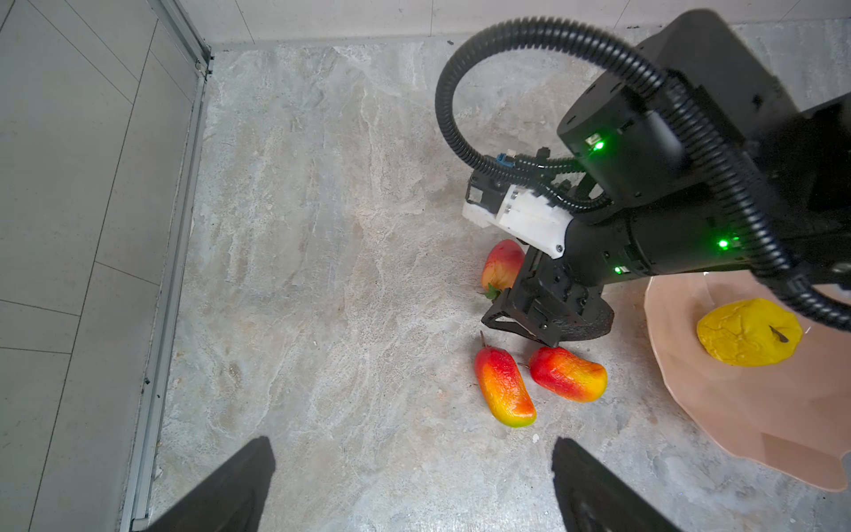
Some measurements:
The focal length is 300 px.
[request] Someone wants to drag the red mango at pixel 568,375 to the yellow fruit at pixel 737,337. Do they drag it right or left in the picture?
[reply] right
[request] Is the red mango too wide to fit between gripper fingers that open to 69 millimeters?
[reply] Nope.
